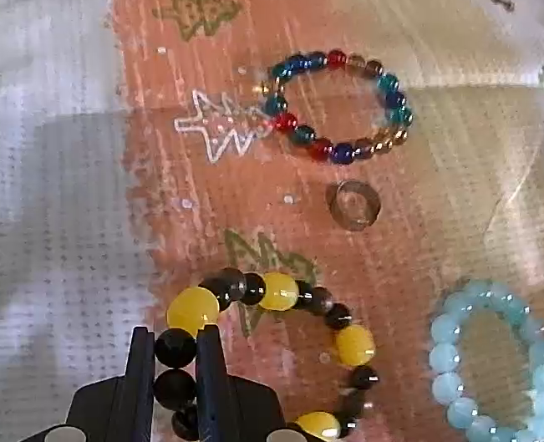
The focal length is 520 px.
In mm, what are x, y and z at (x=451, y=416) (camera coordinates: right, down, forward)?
(69, 71, 174)

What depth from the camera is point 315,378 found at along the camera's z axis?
17.1 cm

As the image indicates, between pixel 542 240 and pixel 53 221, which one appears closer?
pixel 53 221

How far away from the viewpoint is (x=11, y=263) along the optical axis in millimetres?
163

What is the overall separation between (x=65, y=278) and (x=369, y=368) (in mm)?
111

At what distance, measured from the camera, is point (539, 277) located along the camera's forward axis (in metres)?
0.208

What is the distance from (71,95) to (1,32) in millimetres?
59

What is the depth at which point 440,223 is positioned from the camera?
8.25 inches

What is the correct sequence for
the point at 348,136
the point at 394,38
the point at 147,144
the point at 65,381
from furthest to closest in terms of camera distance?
the point at 394,38, the point at 348,136, the point at 147,144, the point at 65,381

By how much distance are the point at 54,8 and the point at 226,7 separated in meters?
0.086

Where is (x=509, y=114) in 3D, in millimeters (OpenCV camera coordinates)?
(125, -54, 243)

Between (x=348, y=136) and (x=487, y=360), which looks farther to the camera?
(x=348, y=136)

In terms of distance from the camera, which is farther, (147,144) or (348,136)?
(348,136)

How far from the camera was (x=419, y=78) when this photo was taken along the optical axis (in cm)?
24.1

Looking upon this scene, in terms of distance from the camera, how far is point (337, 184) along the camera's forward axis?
20.9cm

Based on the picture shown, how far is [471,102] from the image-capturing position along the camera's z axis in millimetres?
241

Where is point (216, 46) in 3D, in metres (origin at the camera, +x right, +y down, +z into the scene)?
(-0.024, -0.081, 0.229)

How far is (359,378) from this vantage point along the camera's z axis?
174 mm

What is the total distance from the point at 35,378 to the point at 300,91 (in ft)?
0.527

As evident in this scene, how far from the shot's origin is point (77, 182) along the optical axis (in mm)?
184

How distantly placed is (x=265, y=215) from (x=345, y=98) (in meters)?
0.072

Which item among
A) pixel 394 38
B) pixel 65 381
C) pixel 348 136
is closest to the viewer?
pixel 65 381

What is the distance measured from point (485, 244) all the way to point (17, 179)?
0.193 m
